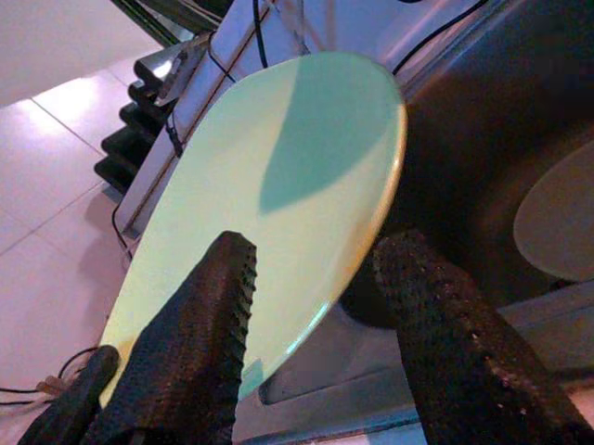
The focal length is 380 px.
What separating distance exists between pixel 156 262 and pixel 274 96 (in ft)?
0.472

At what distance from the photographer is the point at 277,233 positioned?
197 millimetres

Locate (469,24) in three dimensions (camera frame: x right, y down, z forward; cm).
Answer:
(18.5, -20.8, 39.9)

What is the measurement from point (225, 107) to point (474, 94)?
272 mm

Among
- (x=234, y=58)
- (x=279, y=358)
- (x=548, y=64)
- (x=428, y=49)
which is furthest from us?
(x=234, y=58)

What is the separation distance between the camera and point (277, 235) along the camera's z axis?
19.6 cm

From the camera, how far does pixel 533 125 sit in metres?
0.392

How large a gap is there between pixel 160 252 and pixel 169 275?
2.6 cm

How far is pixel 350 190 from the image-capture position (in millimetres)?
156

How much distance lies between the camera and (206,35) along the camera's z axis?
0.546 meters

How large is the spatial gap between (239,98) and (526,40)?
289 millimetres

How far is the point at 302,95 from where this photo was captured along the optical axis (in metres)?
0.221

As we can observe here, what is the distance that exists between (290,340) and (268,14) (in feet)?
1.500

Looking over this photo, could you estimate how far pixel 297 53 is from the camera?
0.499 metres

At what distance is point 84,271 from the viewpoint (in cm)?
83.0

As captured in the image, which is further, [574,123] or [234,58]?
[234,58]

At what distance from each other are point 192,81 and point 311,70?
1.366ft

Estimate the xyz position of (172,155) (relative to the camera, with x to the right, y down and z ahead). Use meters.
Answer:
(-0.229, -0.114, 0.683)

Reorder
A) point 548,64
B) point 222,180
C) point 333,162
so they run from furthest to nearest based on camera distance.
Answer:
point 548,64, point 222,180, point 333,162

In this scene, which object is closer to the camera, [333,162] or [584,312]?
[584,312]

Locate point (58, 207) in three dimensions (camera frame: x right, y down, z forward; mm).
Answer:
(-554, -24, 858)

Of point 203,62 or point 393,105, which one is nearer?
point 393,105

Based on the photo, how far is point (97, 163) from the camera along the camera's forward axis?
86.4 centimetres
